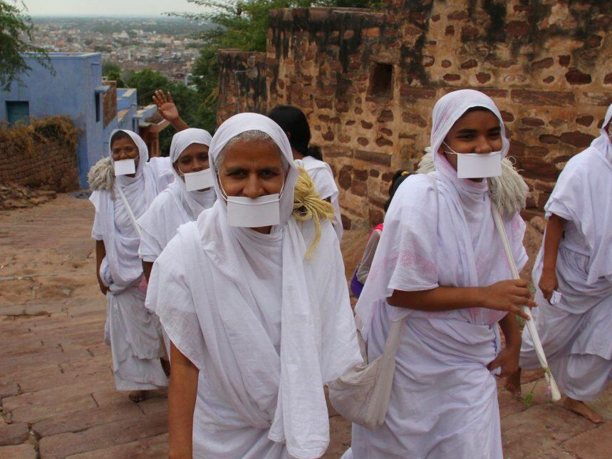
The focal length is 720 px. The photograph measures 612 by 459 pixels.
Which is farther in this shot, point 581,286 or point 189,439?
point 581,286

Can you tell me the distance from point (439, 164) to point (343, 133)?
5.24 m

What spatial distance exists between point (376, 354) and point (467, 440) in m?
0.51

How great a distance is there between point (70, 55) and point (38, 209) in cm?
812

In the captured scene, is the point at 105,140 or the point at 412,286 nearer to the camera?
the point at 412,286

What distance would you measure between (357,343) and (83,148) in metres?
22.1

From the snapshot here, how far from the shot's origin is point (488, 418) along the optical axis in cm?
271

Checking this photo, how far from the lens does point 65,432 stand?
4.07m

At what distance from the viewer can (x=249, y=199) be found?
85.3 inches

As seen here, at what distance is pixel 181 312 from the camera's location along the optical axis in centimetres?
217

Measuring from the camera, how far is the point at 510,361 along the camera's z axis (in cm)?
288

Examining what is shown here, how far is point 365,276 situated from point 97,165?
2.27m

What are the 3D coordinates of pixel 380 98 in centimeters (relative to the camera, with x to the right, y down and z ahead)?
(77, -136, 741)

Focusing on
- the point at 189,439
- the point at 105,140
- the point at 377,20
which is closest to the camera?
the point at 189,439

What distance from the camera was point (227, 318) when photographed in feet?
7.06

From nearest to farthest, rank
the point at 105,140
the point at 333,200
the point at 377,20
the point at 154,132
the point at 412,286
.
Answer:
1. the point at 412,286
2. the point at 333,200
3. the point at 377,20
4. the point at 105,140
5. the point at 154,132

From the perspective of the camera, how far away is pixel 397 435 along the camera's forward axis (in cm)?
284

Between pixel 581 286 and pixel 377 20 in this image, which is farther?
pixel 377 20

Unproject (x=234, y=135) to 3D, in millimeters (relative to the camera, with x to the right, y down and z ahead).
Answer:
(-219, -286, 2191)

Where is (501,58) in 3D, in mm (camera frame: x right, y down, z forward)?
(1651, -1438, 5987)

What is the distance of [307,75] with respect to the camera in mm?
8464

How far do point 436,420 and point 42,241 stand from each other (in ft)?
32.8

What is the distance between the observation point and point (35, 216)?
15.8 metres
